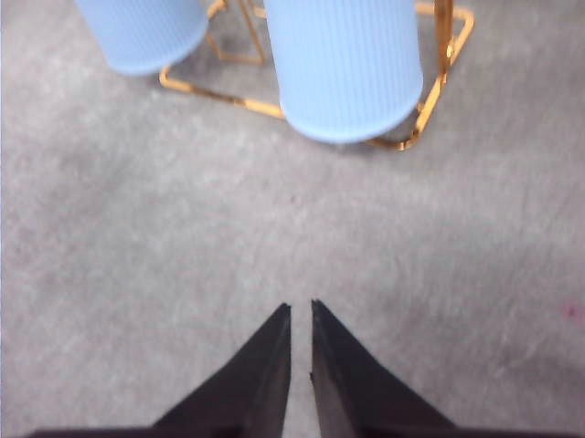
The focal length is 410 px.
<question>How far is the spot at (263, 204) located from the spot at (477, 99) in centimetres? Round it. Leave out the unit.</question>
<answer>15</answer>
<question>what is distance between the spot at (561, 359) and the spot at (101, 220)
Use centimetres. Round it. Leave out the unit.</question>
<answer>29</answer>
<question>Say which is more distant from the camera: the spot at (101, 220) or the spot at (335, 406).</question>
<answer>spot at (101, 220)</answer>
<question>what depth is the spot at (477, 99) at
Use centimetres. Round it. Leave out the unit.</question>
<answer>26</answer>
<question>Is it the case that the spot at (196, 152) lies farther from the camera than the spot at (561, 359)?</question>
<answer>yes</answer>
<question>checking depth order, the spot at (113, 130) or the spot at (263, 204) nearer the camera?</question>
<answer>spot at (263, 204)</answer>
